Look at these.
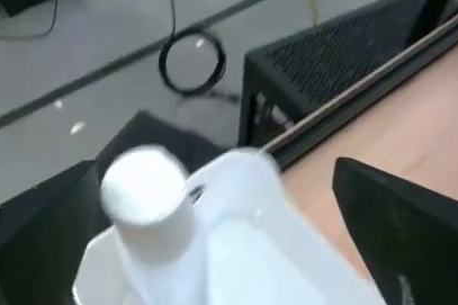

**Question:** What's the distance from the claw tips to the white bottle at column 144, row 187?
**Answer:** 2.1 cm

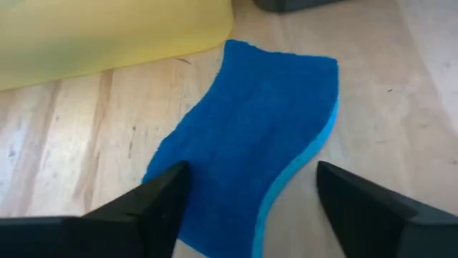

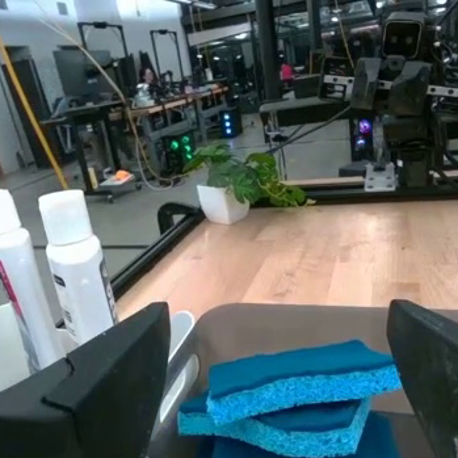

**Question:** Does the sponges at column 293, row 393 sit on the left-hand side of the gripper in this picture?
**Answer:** No

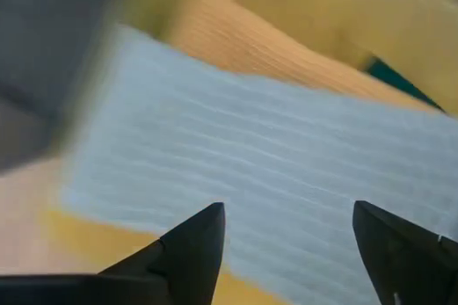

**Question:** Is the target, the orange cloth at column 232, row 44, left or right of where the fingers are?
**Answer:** Left

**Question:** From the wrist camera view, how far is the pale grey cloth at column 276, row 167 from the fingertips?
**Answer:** 3.3 cm

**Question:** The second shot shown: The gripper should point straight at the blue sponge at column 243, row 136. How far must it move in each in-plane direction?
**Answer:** 0.5 cm to the left, then 1.9 cm up

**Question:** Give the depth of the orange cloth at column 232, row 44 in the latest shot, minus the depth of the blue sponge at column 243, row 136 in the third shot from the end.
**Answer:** 5.4 cm

